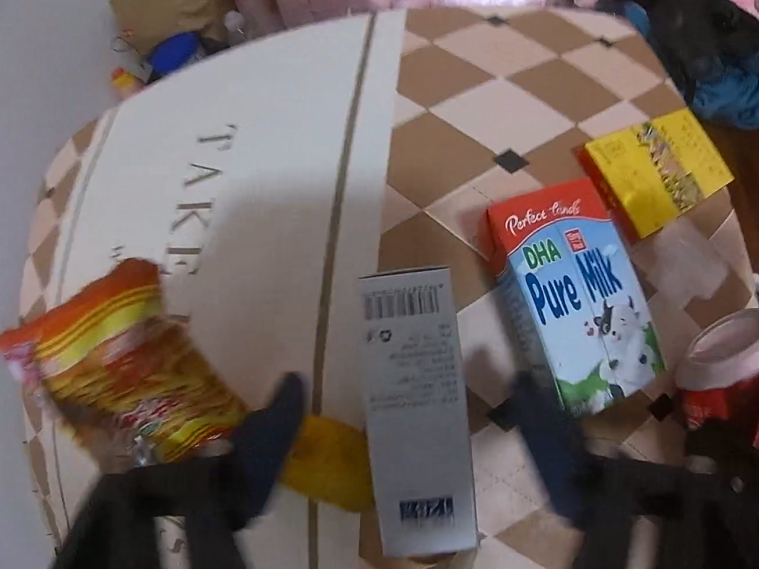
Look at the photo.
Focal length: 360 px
**Question:** How wide is the grey barcode box where the fingers would close on it? Round it. Reply in plain English.
**Answer:** The grey barcode box measures 3 centimetres across.

**Question:** the depth at the orange snack packet? Round it. Reply in plain English.
**Answer:** The camera is separated from the orange snack packet by 8 centimetres.

**Question:** please estimate depth for the yellow wrapper
Round it. Reply in plain English.
**Answer:** Seen from the camera, the yellow wrapper lies at a depth of 11 centimetres.

**Question:** Tell me which of the checkered tablecloth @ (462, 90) and the grey barcode box is more distant from the lens. Reply in plain English.
**Answer:** Ranking the checkered tablecloth and the grey barcode box by depth, the farther comes out as the checkered tablecloth.

